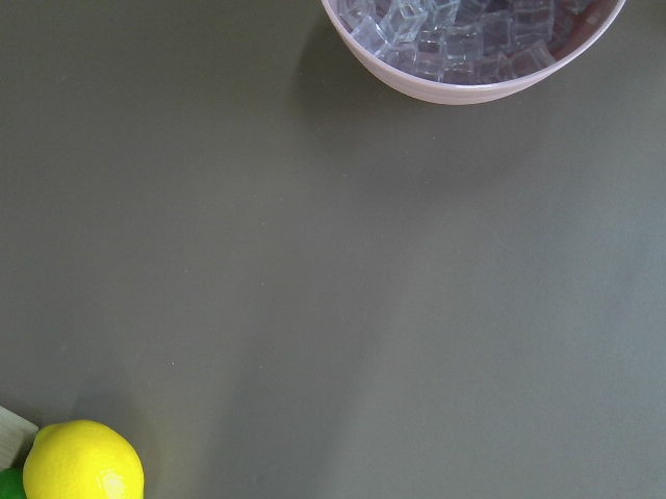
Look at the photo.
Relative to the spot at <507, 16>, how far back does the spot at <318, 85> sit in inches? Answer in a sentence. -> The spot at <318, 85> is farther by 2.5 in.
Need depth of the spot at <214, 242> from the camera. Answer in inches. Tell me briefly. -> Roughly 15.6 in.
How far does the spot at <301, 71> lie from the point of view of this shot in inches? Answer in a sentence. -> I'd estimate 15.9 in.
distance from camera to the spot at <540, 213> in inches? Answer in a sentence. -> I'd say 14.6 in.
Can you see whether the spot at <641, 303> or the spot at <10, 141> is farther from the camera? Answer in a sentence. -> The spot at <10, 141> is the farther one.
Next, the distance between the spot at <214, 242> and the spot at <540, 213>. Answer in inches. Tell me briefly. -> About 10.2 in.
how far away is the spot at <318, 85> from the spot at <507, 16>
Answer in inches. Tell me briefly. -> Close to 5.9 in.
